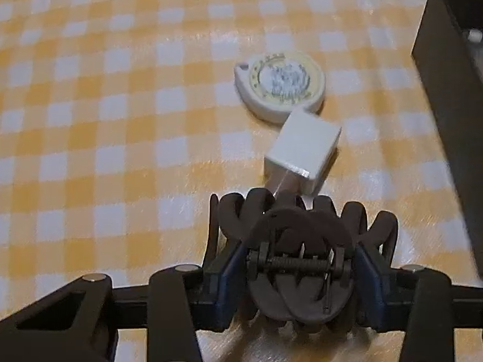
(1) In terms of width, is the round tape measure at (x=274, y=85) smaller than 20 mm?
1) Yes 2) No
Solution: 2)
(2) To get the round tape measure onto the small white cube at (x=303, y=149), is the required image direction down or up?
1) down 2) up
Solution: 1)
